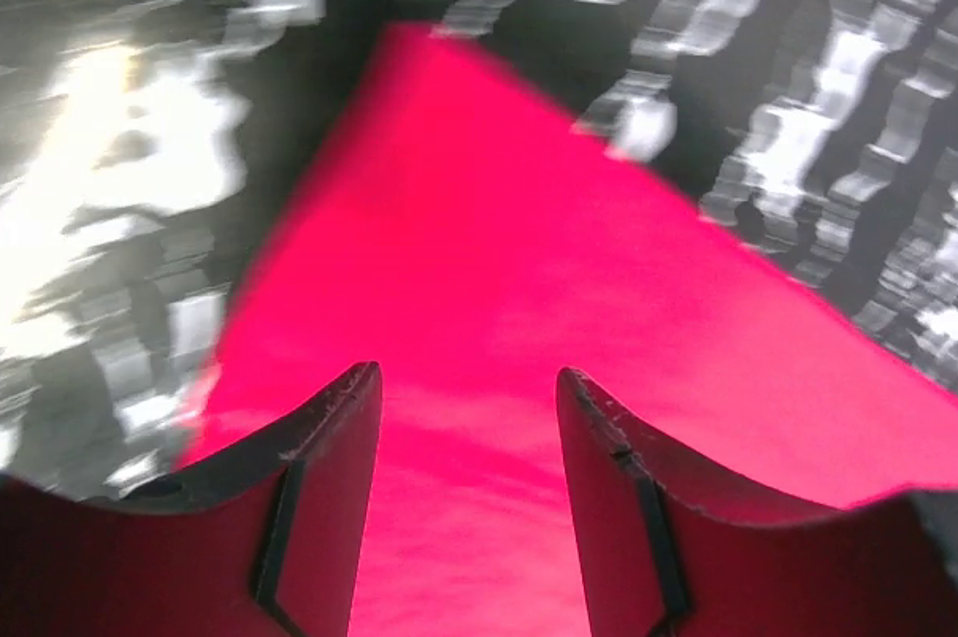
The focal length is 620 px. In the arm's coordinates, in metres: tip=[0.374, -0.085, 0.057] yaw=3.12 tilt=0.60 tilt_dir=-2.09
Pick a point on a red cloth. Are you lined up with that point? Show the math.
Red cloth: pixel (465, 247)
Going straight down, the gripper lands at: (424, 318)
Gap right in the image ≈ 0.013 m
Gap up in the image ≈ 0.021 m
Image right, in the arm's axes = (cos(yaw), sin(yaw)) = (cos(3.12), sin(3.12)) = (-1.000, 0.022)
Image up, in the arm's axes = (-sin(yaw), cos(yaw)) = (-0.022, -1.000)
Move = gap right × image right + gap up × image up = 0.013 × (-1.000, 0.022) + 0.021 × (-0.022, -1.000) = (-0.013, -0.021) m
Target = tip + move = (0.374, -0.085) + (-0.013, -0.021) = (0.361, -0.106) m
Distance to move = √((-0.013)² + (-0.021)²) = 0.025 m
Lined up (within 0.02 m)? 0.025 ≥ 0.02, so no
